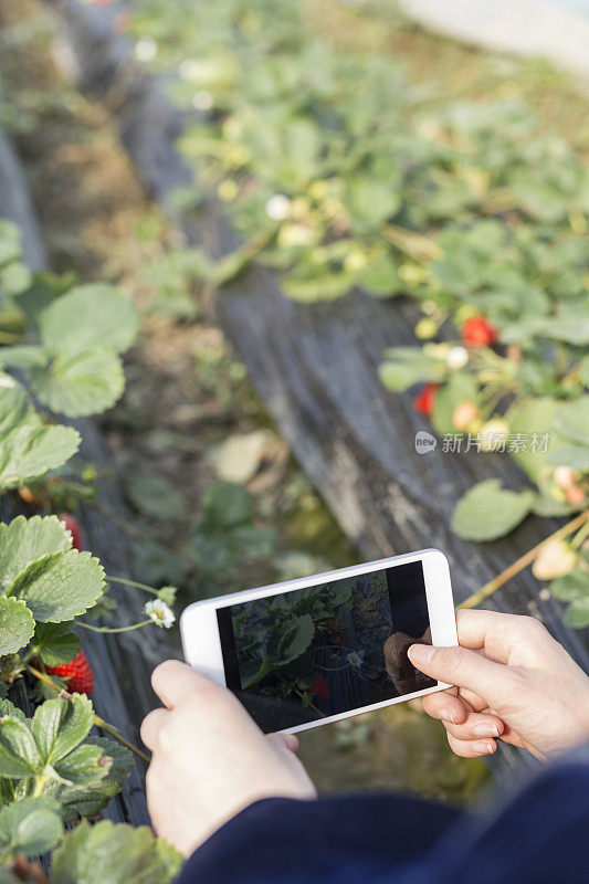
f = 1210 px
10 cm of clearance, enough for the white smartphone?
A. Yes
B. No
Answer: A. Yes
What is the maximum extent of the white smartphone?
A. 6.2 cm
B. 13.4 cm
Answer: B. 13.4 cm
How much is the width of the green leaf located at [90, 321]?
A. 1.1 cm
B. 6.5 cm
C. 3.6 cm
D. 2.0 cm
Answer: B. 6.5 cm
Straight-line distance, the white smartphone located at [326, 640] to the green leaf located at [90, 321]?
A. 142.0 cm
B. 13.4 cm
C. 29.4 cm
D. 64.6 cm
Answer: C. 29.4 cm
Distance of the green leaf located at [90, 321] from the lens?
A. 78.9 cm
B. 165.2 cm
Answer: A. 78.9 cm
